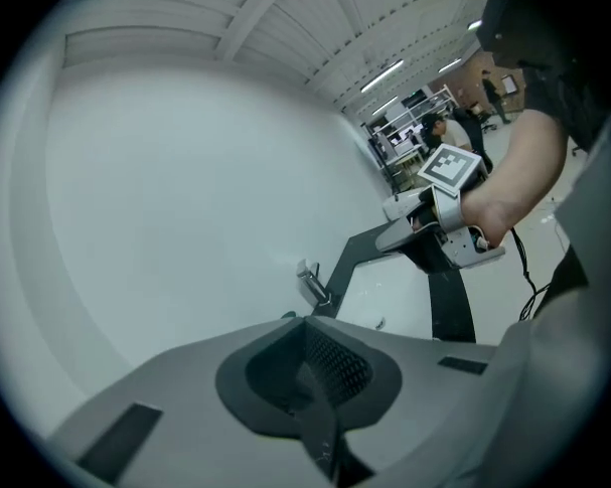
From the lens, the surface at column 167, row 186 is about 0.405 m away.
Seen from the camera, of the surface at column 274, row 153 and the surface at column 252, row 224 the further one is the surface at column 274, row 153.
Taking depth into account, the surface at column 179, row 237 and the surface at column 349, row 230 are 1.111 m apart.
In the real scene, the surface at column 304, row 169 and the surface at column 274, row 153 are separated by 0.268 m, point to point.
